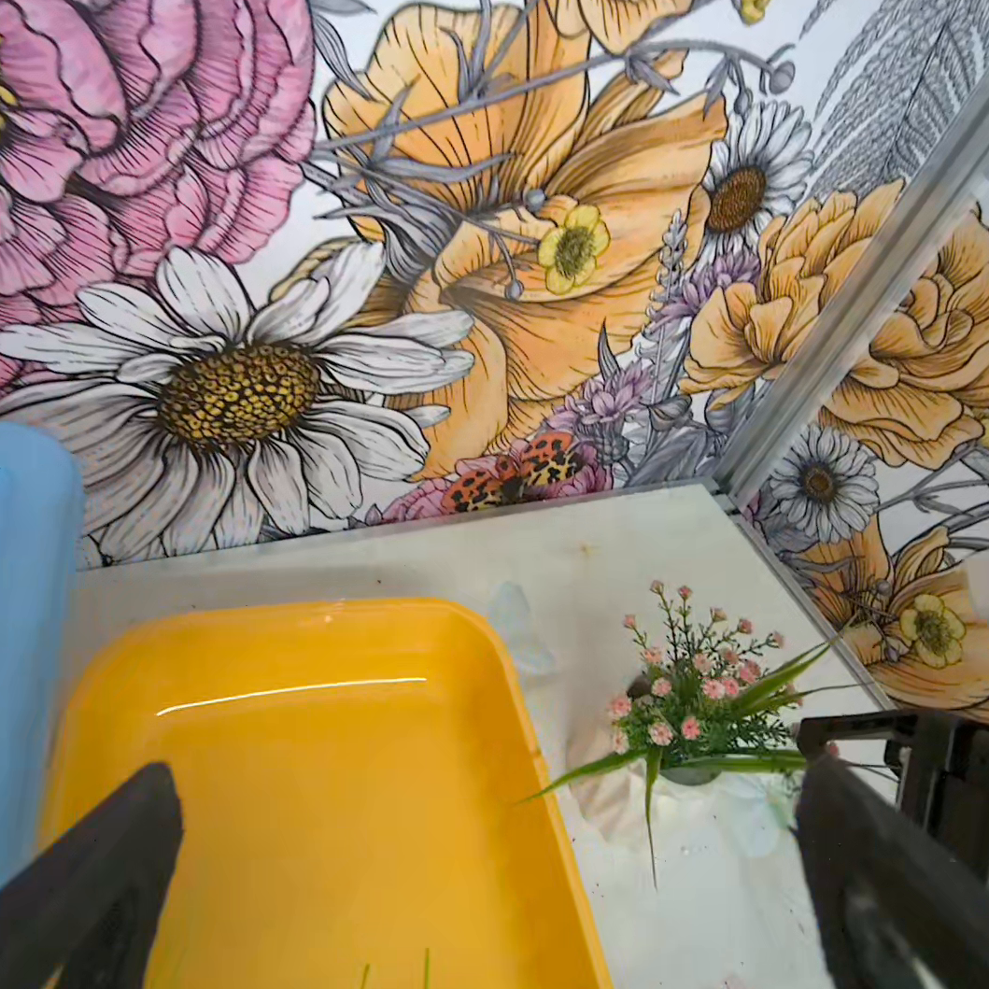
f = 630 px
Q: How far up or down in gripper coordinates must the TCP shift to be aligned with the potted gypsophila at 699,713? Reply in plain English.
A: The TCP, moving up or down in the end effector's frame to center on the potted gypsophila at 699,713, needs to go 7.9 inches down.
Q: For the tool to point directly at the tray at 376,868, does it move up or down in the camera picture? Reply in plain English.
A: For the fingers to point right at the tray at 376,868, the wrist-cam view says move down.
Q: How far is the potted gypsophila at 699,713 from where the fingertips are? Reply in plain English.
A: The potted gypsophila at 699,713 sits 11.8 inches from the gripper's fingertips.
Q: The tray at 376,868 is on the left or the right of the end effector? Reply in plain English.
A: Relative to the gripper, the tray at 376,868 is on the left.
